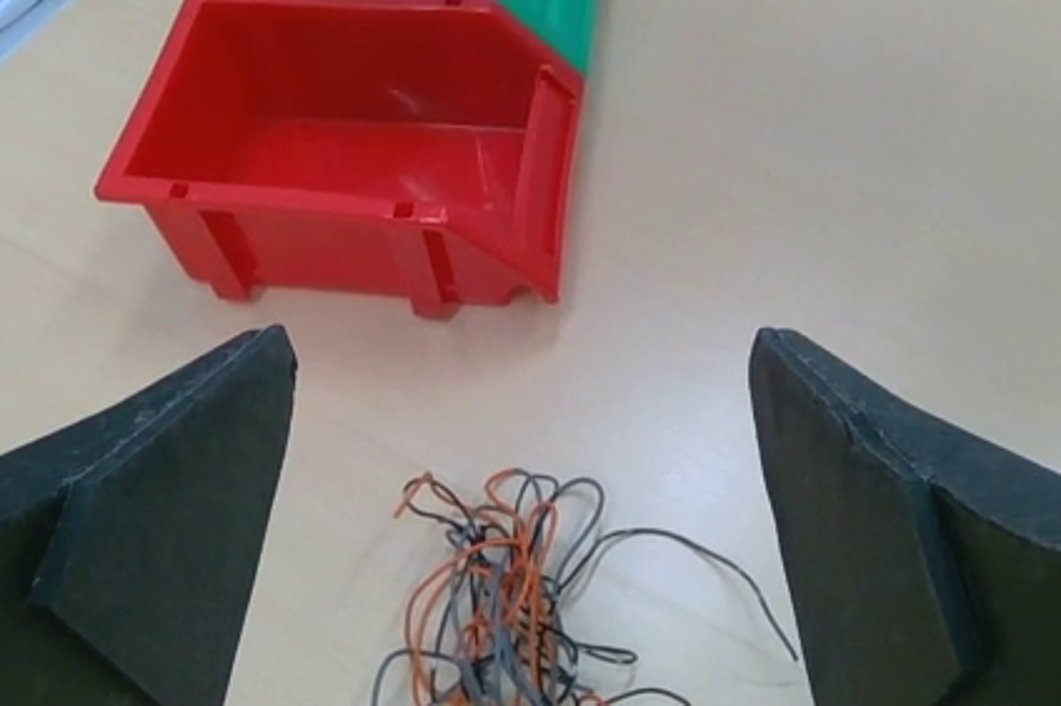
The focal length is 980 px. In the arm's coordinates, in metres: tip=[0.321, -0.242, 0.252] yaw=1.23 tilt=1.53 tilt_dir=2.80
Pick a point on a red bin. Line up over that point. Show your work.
Red bin: at (354, 143)
Where the gripper would land: (591, 691)
Offset right in the picture ≈ -0.109 m
Offset up in the picture ≈ 0.251 m
Picture right, in the arm's axes = (cos(yaw), sin(yaw)) = (cos(1.23), sin(1.23)) = (0.334, 0.942)
Picture up, in the arm's axes = (-sin(yaw), cos(yaw)) = (-0.942, 0.334)
Move = offset right * picture right + offset up * picture up = -0.109 * (0.334, 0.942) + 0.251 * (-0.942, 0.334) = (-0.273, -0.019) m
New position = tip + move = (0.321, -0.242) + (-0.273, -0.019) = (0.048, -0.261) m
Length of the move = sqrt((-0.273)^2 + (-0.019)^2) = 0.274 m
Lined up to begin with (within 0.02 m)? 0.274 >= 0.02, so no
